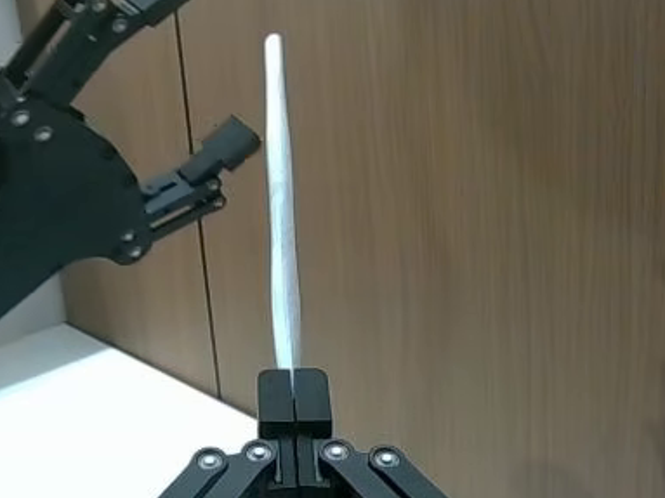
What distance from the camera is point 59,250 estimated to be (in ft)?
0.818

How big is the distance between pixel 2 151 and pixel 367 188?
282 mm

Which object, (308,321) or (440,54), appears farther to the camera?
(308,321)

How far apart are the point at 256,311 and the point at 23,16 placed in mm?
483

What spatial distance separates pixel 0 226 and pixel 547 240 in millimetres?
283

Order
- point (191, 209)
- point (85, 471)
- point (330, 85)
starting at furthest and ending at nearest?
point (85, 471) > point (330, 85) > point (191, 209)

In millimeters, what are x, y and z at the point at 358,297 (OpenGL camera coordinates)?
(17, -35, -504)

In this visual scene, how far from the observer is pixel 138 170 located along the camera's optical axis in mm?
673

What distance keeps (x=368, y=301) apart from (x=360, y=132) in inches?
4.73

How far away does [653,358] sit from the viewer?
14.47 inches

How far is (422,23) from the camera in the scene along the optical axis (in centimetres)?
41.1

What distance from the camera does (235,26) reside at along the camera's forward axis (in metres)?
0.521

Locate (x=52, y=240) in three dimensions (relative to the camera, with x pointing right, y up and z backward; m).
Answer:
(-0.105, 0.003, -0.246)

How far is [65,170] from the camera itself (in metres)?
0.237

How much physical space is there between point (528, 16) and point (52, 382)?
59.5cm

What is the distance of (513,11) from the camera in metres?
0.372

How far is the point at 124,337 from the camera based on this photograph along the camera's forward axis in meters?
0.784

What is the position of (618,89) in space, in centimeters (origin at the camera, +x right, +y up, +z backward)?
(13.7, 7.7, -34.7)

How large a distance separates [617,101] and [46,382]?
0.618 m

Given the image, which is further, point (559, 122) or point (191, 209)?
point (559, 122)

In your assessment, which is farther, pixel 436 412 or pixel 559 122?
pixel 436 412

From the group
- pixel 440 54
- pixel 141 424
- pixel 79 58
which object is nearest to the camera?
pixel 79 58

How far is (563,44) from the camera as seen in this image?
359mm
